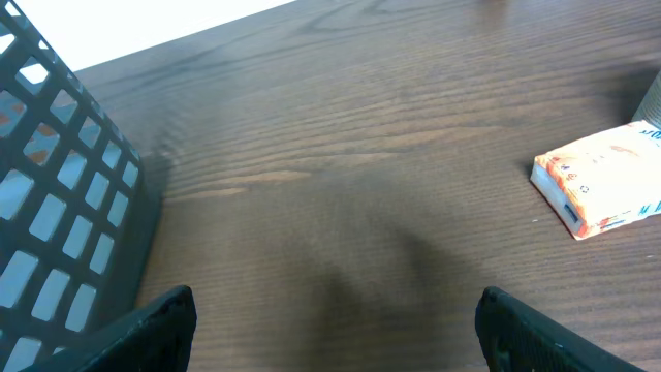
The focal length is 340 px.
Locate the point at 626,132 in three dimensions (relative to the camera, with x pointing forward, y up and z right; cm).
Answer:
(20.4, 3.3, 18.1)

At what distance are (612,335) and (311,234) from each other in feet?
0.609

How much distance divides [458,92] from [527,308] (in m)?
0.261

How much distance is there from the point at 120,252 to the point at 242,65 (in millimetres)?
276

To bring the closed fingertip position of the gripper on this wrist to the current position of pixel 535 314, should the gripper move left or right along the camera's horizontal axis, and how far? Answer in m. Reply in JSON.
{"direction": "right", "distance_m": 0.046}

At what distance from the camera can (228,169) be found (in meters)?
0.320

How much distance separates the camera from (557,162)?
0.206m

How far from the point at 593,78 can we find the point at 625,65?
28 millimetres

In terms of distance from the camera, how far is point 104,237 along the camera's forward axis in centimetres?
23.0

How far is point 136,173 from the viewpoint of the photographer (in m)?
0.278

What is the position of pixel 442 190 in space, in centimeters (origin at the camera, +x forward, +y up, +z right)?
(24.7, -0.3, 8.1)

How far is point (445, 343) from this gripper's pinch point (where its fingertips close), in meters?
0.127

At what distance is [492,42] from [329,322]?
0.997 feet

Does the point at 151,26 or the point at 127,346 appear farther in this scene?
the point at 151,26

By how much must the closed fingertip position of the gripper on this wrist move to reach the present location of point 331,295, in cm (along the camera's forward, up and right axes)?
(12.8, -3.8, 0.0)

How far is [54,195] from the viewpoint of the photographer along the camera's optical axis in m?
0.191

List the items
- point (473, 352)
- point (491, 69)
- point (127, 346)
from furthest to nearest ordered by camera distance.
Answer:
point (491, 69) > point (473, 352) > point (127, 346)

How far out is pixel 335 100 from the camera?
1.111 feet

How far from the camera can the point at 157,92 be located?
44.4 cm

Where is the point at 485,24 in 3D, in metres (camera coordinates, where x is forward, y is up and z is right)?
(0.350, 0.171, 0.161)

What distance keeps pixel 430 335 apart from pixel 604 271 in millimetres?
106

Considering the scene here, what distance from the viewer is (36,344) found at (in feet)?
0.558

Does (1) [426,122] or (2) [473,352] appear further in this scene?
(1) [426,122]

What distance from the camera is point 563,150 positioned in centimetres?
21.0

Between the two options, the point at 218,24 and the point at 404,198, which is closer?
the point at 404,198

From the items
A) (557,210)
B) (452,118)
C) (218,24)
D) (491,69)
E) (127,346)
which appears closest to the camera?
(127,346)

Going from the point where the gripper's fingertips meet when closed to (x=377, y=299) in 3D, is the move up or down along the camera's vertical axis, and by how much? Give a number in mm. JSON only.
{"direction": "down", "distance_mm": 38}
